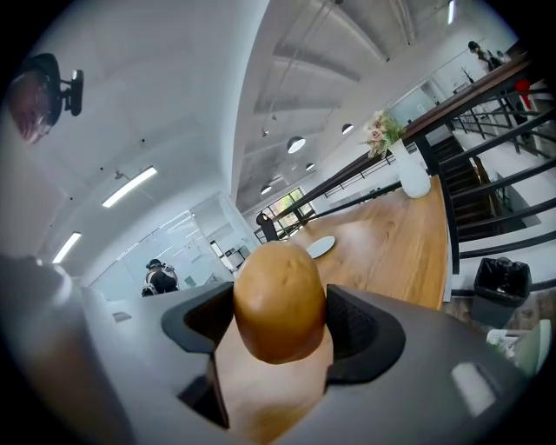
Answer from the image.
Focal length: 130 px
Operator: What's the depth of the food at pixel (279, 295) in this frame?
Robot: 7 centimeters
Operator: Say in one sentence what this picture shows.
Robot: A wide-angle, tilted view shows a gripper holding a rounded orange-brown item over a wooden table in a bright white room.
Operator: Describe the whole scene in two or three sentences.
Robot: A gripper with black fingertips holds a rounded, orange-brown item that looks like food above a wooden table, with a pale plate and a white vase of flowers further along it. A dark railing runs beside the table, and a black bin stands on the floor to the right. The room is bright and white with ceiling lights, and people can be seen in the background.
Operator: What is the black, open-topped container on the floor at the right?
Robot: A trash bin
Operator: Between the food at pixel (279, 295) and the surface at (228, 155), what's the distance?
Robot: 242 centimeters
